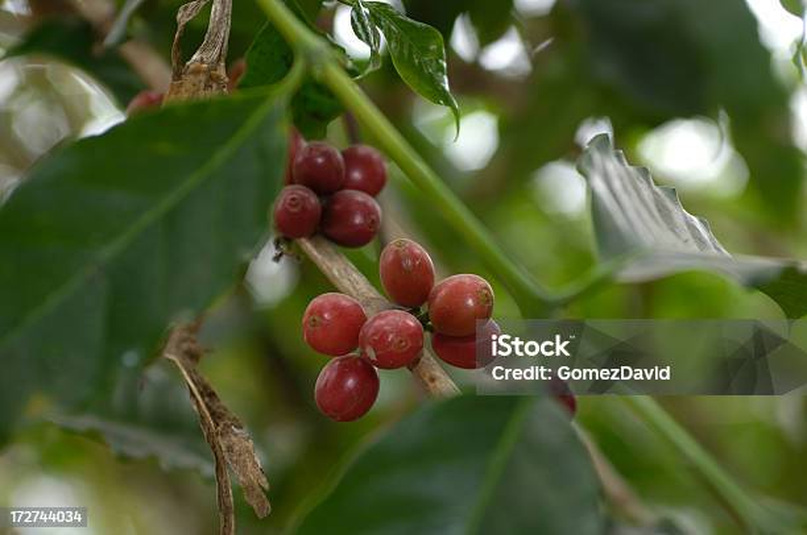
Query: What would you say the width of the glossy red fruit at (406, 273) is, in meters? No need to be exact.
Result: 0.01 m.
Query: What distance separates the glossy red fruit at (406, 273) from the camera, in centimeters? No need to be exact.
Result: 33 cm.
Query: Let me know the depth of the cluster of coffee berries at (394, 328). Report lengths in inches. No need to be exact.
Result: 12 in.
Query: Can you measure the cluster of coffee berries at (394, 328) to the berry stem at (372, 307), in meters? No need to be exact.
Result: 0.03 m.
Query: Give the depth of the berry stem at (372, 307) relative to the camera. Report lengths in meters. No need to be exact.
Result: 0.34 m.
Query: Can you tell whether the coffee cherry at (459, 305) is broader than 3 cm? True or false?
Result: False.
